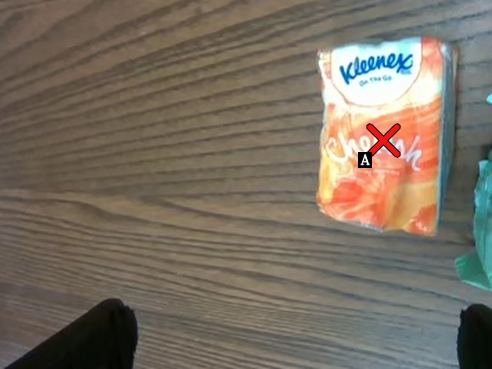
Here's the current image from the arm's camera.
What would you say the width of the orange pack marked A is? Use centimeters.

~5.3 cm

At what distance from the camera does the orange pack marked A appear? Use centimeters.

~17.6 cm

